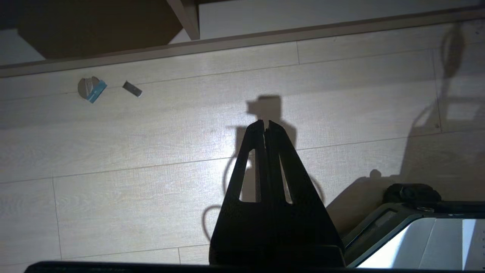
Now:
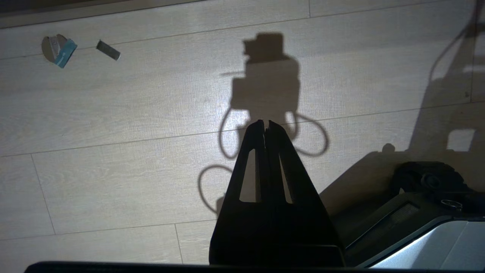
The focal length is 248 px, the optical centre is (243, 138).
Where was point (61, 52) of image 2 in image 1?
[93, 91]
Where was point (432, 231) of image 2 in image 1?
[407, 227]
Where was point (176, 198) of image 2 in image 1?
[181, 221]
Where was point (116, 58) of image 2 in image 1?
[138, 95]
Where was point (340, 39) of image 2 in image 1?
[325, 81]
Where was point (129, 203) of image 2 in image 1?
[136, 225]
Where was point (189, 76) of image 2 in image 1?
[199, 110]
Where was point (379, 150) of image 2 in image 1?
[367, 175]
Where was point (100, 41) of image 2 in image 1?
[126, 81]
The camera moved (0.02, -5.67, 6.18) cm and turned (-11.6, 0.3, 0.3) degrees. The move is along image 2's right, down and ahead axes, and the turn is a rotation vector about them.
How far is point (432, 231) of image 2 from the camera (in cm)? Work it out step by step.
Same point in image 1: (407, 227)
Lens distortion: small
Without the rotation = (407, 227) rotated by (11.6, -0.3, -0.3) degrees = (398, 172)
Parallax in y = 172 - 231 = -59 px
Pixels from centre = 172 - 138 = 34 px
Depth = (focal length · move down - pixels from centre · move ahead) / parallax = (248 · (-5.67) - 34 · 6.18) / (-59) = (-1406.16 - 210.12) / (-59) = -1616.28 / (-59) = 27.4 cm
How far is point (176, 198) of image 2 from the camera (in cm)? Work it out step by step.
Same point in image 1: (181, 221)
Lens distortion: small
Without the rotation = (181, 221) rotated by (11.6, -0.3, -0.3) degrees = (183, 168)
Parallax in y = 168 - 198 = -30 px
Pixels from centre = 168 - 138 = 30 px
Depth = (focal length · move down - pixels from centre · move ahead) / parallax = (248 · (-5.67) - 30 · 6.18) / (-30) = (-1406.16 - 185.4) / (-30) = -1591.56 / (-30) = 53.1 cm
